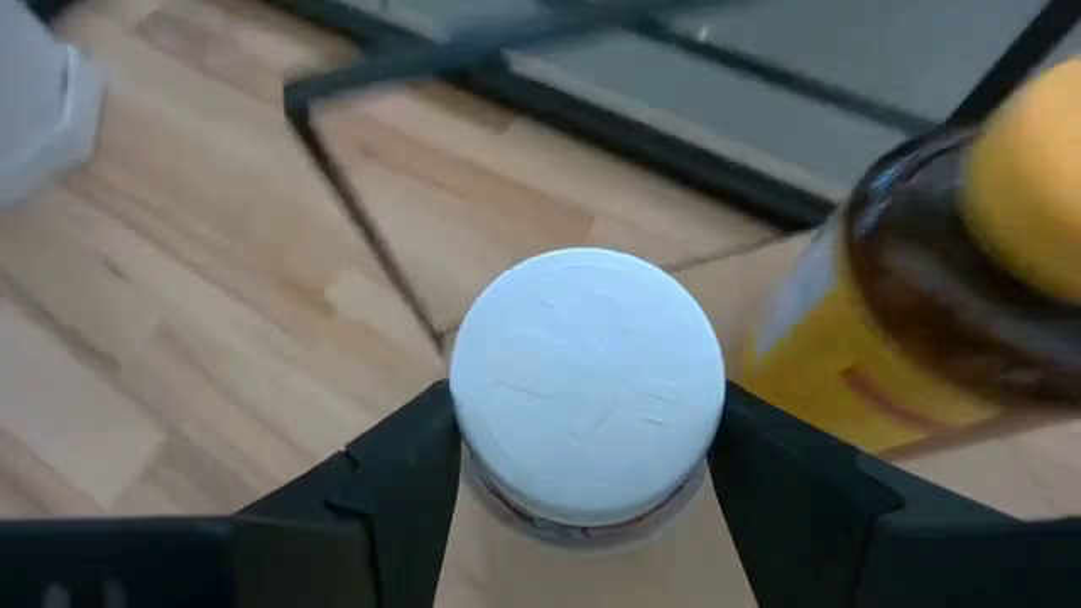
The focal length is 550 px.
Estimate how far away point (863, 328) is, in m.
0.128
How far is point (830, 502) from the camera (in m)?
0.067
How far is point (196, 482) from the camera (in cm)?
25.8
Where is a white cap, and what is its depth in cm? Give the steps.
Location: (586, 365)
Opposite edges: (490, 286), (683, 480)
Size in pixels = √((683 − 490)² + (480 − 286)²) = 274 px
Physical size ≈ 4.9 cm
Distance = focal length × physical size / size in pixels = 550 × 4.9 / 274 = 9.8 cm
